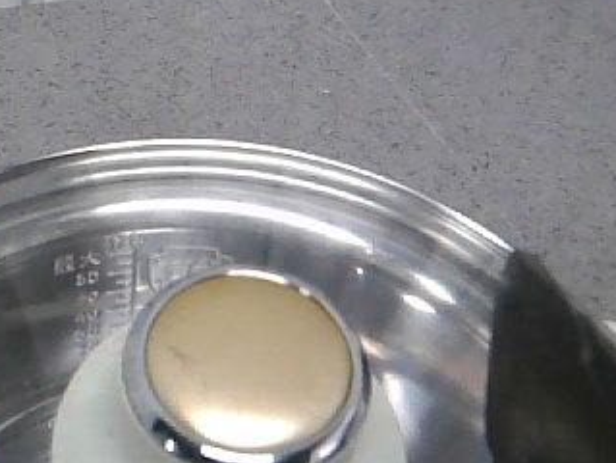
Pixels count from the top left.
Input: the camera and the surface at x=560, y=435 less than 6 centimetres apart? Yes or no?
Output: no
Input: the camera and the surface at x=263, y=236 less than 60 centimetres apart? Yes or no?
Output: yes
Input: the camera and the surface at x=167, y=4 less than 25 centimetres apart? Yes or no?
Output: no
